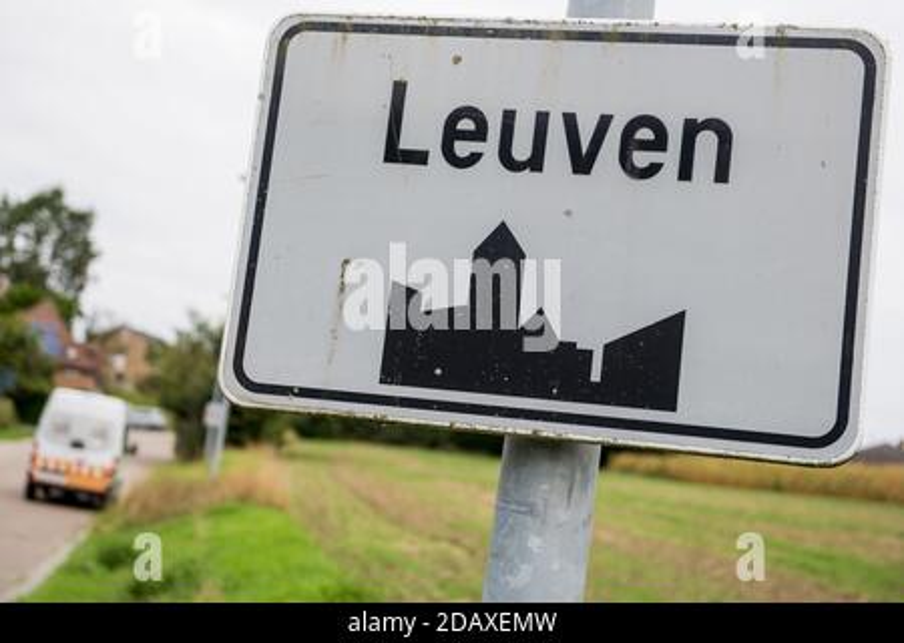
Distance of pixel (525, 521) relative to the road sign @ (565, 234)? Tell me briefly. Estimated: 42cm.
Distance of pixel (599, 73) from the lens? Tell me briefly. I'd estimate 211cm.
Can you tell how far the road sign @ (565, 234) is from the camera? Tell me briefly. 209cm.
how far pixel (846, 342) from pixel (599, 73)
Tell me briefly. My estimate is 53cm.
what is distance of pixel (846, 342) to the camera
Tell me briefly. Around 205cm.
What depth would a depth sensor at the camera report for pixel (304, 135)? Tell me briefly. I'd say 214cm.
